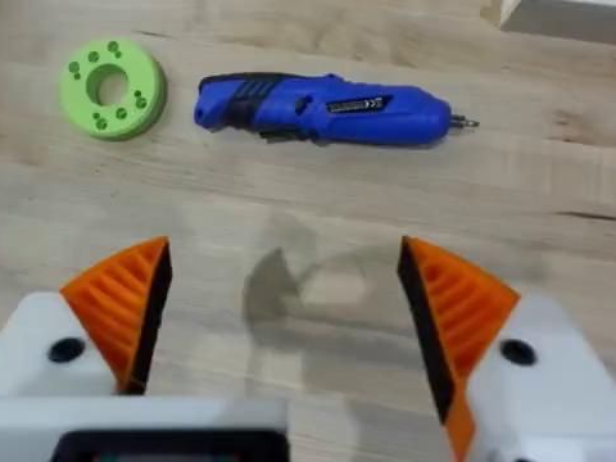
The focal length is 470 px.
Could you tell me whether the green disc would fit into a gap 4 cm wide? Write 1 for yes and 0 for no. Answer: 0
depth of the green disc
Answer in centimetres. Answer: 39.9 cm
